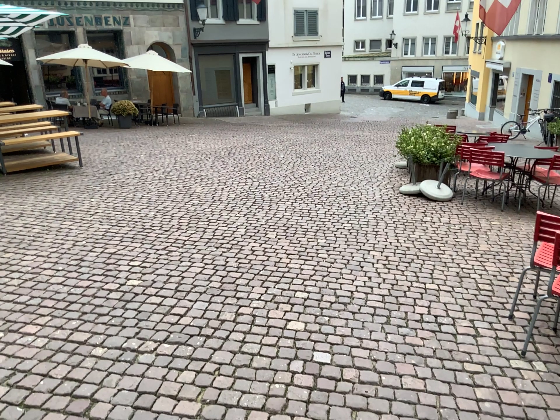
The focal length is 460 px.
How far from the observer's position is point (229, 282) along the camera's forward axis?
11.7 feet

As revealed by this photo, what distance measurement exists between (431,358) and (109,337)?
6.09ft

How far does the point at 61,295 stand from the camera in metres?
3.27

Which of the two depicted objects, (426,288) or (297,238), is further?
(297,238)

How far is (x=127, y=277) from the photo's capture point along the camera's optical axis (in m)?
3.58

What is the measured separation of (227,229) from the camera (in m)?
4.95

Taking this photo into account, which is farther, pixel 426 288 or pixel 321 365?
pixel 426 288

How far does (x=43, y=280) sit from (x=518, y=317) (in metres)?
3.41

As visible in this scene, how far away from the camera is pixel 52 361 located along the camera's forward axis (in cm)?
249

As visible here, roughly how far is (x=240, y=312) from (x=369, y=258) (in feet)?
5.12

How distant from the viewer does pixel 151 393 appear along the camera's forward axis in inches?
88.0

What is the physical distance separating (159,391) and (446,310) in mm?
1970

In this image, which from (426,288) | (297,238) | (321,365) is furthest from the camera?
(297,238)

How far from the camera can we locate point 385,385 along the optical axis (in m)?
2.34

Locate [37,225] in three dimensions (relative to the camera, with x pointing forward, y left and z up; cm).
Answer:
(492, 253, -16)

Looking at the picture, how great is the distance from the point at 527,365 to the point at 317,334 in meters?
1.16

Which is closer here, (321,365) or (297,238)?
(321,365)

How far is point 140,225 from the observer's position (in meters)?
5.00

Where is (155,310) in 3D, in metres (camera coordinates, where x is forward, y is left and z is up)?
(3.07, 0.79, -0.66)

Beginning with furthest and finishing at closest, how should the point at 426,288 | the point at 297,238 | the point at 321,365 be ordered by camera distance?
the point at 297,238, the point at 426,288, the point at 321,365

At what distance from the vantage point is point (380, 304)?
325 cm

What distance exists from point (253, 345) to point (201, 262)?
4.64 ft

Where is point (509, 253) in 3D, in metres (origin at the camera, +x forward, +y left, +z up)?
(4.47, -2.26, -0.42)
